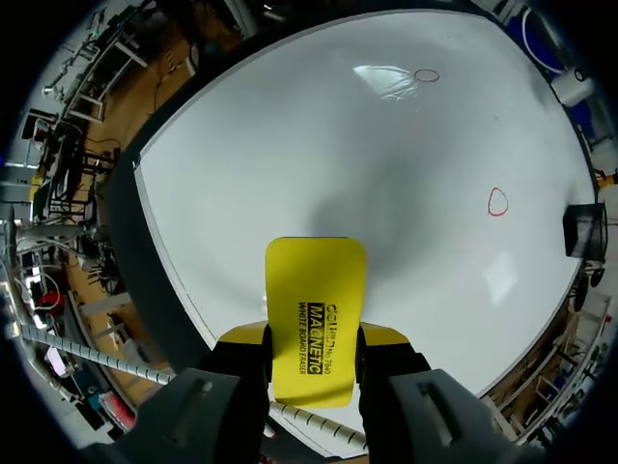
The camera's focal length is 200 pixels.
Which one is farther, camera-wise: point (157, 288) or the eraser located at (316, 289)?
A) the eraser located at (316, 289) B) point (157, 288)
B
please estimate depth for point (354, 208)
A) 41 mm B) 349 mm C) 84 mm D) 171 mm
D
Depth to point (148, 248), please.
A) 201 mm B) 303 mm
A
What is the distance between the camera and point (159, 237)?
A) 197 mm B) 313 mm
A
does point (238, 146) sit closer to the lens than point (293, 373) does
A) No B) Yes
A
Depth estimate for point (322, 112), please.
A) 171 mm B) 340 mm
A
